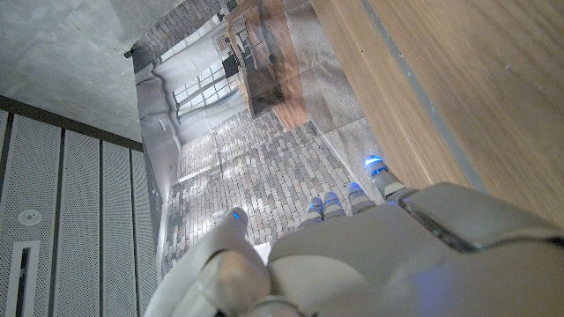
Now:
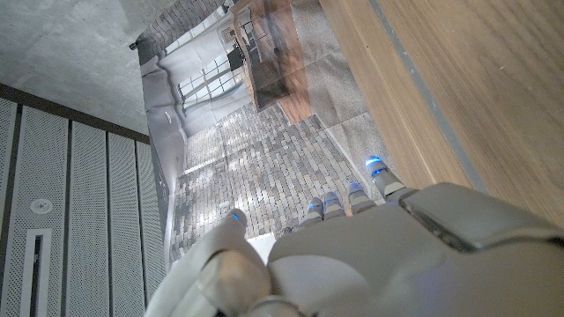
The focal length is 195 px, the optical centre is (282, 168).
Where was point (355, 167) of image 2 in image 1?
[352, 174]
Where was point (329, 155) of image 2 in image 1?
[325, 162]
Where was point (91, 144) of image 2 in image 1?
[84, 153]
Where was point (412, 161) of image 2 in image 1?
[411, 167]
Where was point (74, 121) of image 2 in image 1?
[67, 130]
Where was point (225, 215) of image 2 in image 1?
[221, 221]
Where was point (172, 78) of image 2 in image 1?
[166, 86]
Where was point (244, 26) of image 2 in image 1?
[239, 34]
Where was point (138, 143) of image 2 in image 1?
[133, 151]
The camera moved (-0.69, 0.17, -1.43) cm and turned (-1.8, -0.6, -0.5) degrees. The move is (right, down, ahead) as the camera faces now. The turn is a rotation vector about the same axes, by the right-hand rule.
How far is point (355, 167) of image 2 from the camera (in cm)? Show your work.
Match in image 1: (352, 174)
Lens distortion: small
Corrected for the turn = (352, 174) rotated by (1.8, 0.6, 0.5) degrees = (354, 169)
Shift in y = 169 - 167 = 2 px, too small to triangulate
Depth ≈ 53.5 cm
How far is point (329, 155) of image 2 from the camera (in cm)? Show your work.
Match in image 1: (325, 162)
Lens distortion: small
Corrected for the turn = (325, 162) rotated by (1.8, 0.6, 0.5) degrees = (327, 156)
Shift in x = 327 - 329 = -2 px, too small to triangulate
Depth ≈ 56.7 cm
